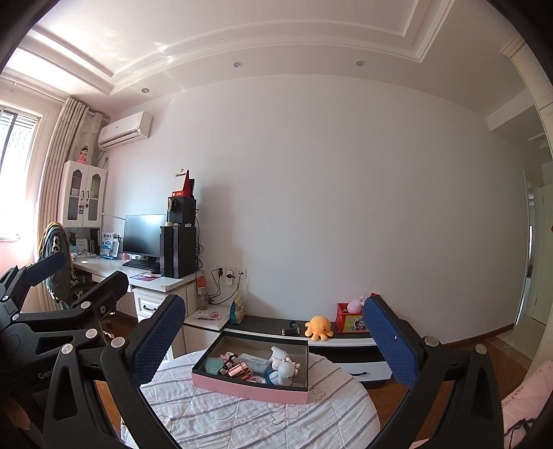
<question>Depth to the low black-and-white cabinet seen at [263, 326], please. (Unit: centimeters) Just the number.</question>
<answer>146.1</answer>
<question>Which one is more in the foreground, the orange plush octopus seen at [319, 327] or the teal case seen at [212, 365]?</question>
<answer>teal case</answer>
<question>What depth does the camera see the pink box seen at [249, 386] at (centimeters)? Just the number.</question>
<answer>39.8</answer>
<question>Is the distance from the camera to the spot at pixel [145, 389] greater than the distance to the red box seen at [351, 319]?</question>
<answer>Nope</answer>
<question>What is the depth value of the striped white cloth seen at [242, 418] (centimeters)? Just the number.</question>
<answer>32.7</answer>
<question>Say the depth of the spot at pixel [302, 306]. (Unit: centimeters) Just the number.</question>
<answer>161.4</answer>
